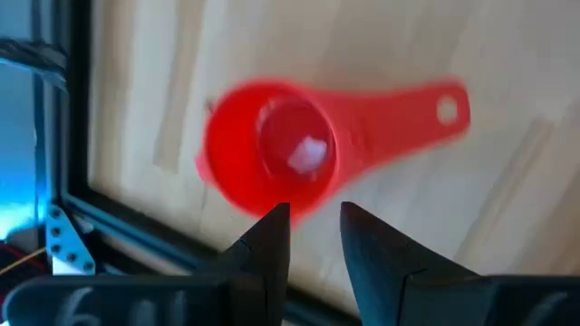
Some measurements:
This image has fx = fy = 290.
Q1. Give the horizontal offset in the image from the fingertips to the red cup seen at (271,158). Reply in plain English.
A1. Looks like 2.5 cm to the left.

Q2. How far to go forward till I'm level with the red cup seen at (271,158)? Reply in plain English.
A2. About 10.0 cm along the axis.

